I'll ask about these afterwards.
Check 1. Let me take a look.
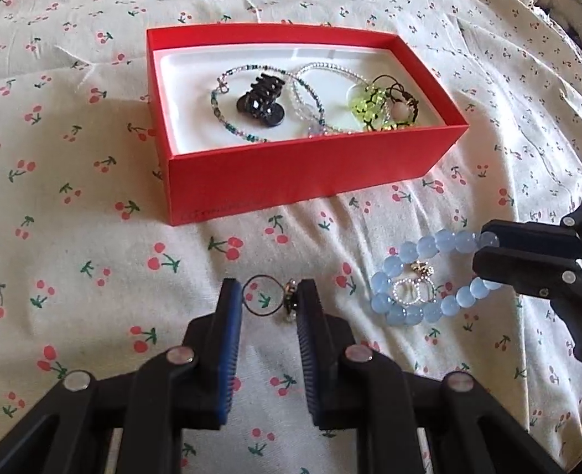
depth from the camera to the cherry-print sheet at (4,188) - 13.7 cm
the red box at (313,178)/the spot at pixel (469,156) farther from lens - the spot at pixel (469,156)
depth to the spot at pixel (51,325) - 12.3 cm
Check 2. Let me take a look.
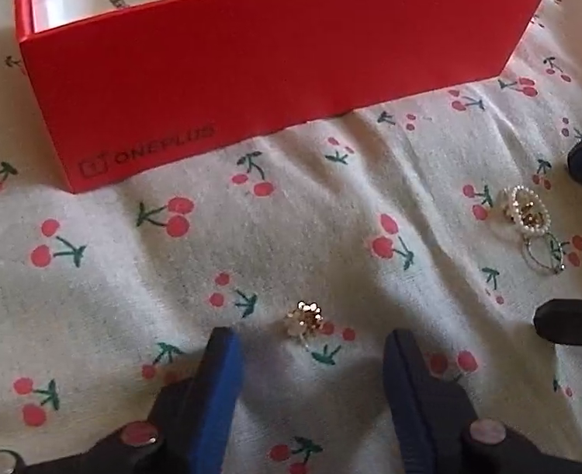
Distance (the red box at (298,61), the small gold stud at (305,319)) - 7.0 cm
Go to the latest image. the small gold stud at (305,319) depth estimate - 12.5 cm
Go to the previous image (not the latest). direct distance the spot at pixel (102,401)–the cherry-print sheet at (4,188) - 14.9 cm
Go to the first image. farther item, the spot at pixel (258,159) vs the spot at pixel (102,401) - the spot at pixel (258,159)
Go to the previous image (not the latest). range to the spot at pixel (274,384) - 14.8 cm
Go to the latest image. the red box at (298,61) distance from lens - 12.7 cm
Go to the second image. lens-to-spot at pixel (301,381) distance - 11.7 cm
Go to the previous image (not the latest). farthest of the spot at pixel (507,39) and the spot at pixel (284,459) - the spot at pixel (507,39)
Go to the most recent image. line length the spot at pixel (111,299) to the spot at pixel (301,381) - 5.2 cm
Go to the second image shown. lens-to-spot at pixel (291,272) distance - 13.0 cm
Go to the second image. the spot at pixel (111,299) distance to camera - 11.6 cm
